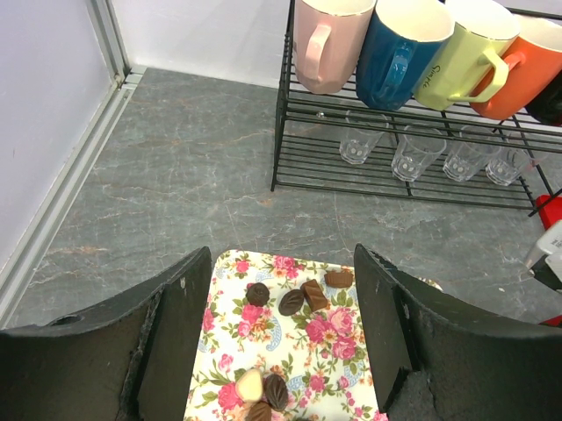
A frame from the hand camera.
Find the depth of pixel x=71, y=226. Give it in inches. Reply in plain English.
Measured from the camera, pixel x=71, y=226 is 17.5 in away.
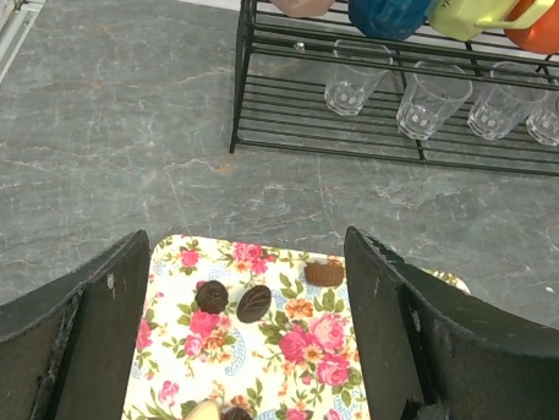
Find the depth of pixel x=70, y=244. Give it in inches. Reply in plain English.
Measured from the camera, pixel x=70, y=244 is 16.8 in away.
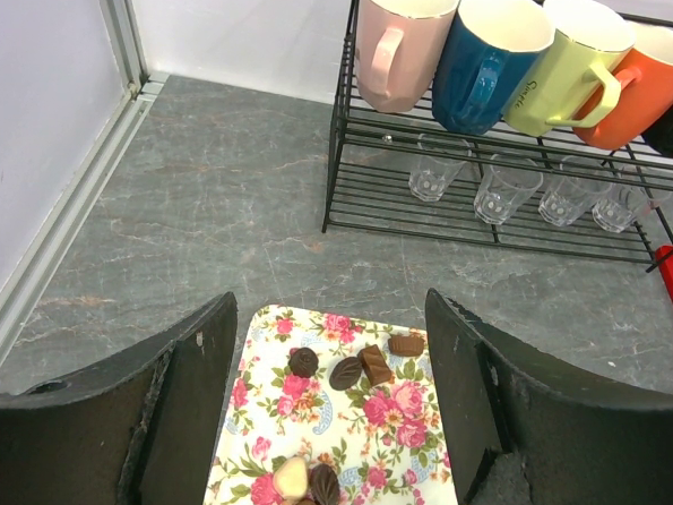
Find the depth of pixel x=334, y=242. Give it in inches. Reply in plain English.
Measured from the camera, pixel x=334, y=242 is 20.5 in away.
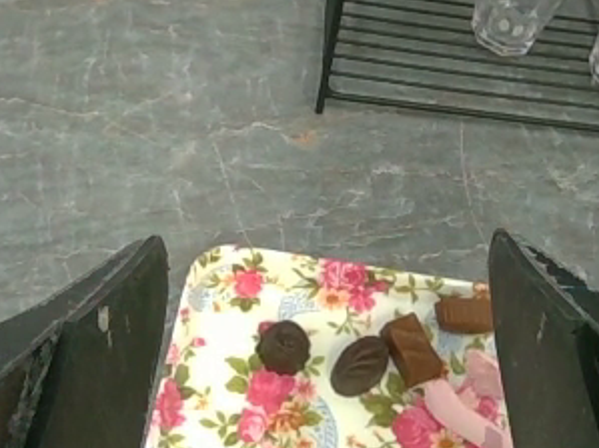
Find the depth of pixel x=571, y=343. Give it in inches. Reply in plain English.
Measured from the camera, pixel x=571, y=343 is 3.9 in away.
